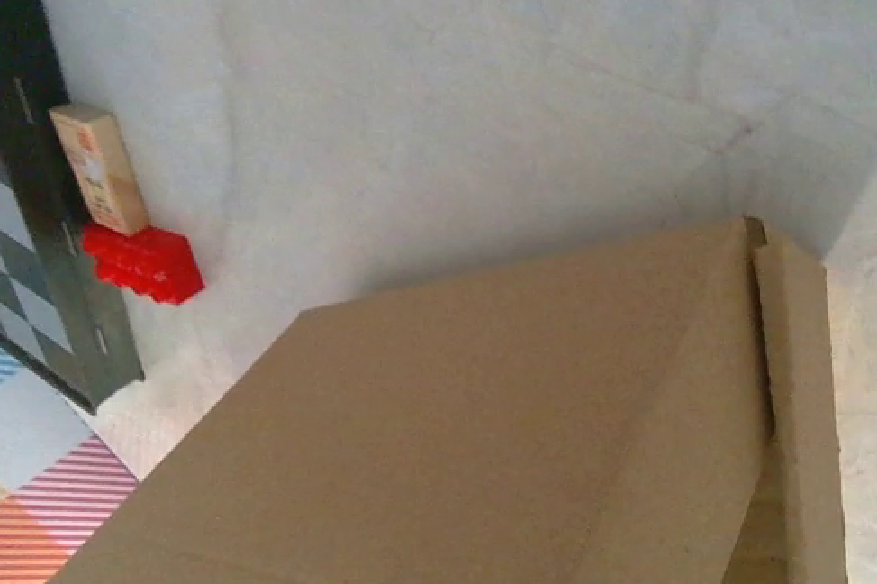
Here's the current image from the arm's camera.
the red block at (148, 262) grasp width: 3.5 cm
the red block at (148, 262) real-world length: 6.7 cm
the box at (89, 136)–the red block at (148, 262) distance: 6.3 cm
